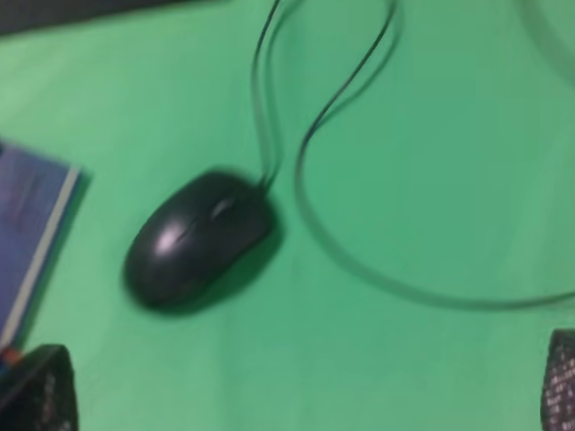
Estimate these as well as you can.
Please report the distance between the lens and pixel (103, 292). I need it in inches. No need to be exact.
16 in.

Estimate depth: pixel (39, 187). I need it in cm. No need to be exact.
42 cm.

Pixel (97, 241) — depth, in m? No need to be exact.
0.41 m.

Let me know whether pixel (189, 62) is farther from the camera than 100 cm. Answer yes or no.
No.

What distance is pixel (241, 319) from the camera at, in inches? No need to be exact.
15 in.

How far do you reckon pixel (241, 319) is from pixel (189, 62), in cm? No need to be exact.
18 cm.

